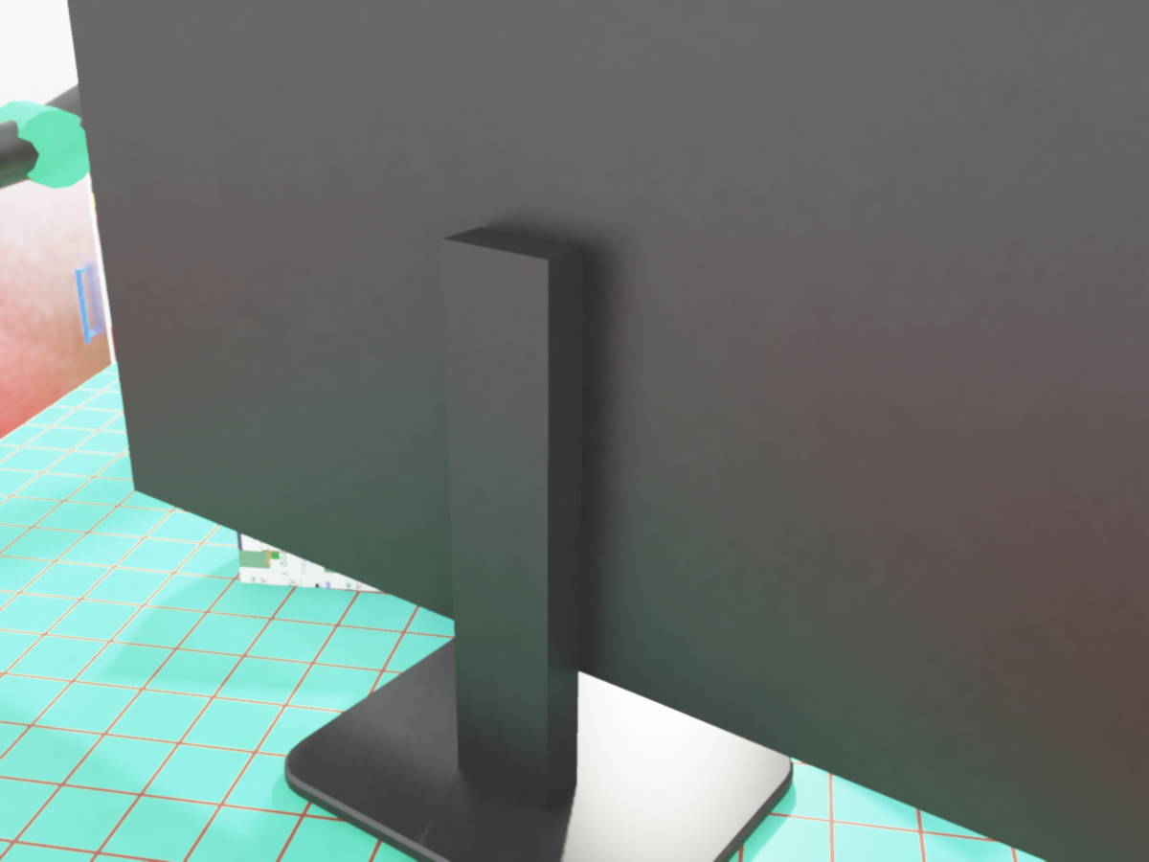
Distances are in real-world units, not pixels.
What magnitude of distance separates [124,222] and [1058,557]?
20.11 inches

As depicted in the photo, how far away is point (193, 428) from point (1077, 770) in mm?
490

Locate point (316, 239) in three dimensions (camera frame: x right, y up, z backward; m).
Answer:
(-0.124, 0.092, -0.614)

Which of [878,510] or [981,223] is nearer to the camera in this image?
[981,223]

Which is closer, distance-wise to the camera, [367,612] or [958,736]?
[958,736]

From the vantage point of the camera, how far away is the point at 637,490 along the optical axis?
0.547 m

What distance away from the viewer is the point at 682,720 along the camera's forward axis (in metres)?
0.675

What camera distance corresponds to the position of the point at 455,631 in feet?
1.983

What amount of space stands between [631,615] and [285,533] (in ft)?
0.745

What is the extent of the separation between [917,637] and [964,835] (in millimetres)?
175

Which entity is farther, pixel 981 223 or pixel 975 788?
pixel 975 788

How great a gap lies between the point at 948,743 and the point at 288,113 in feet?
1.318

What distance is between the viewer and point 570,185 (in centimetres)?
51.7

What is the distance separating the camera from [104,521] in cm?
90.1

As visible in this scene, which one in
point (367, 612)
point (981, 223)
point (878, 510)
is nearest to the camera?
point (981, 223)

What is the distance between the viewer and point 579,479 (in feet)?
1.837

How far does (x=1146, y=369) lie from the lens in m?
0.408

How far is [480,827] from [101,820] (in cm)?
18.4

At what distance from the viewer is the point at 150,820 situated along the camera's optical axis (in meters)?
0.614

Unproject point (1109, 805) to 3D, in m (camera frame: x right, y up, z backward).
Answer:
(0.195, -0.136, -0.464)

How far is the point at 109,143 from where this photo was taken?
0.683 meters

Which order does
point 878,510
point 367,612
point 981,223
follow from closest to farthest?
point 981,223 → point 878,510 → point 367,612

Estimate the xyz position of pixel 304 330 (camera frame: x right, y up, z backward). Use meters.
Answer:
(-0.136, 0.050, -0.640)
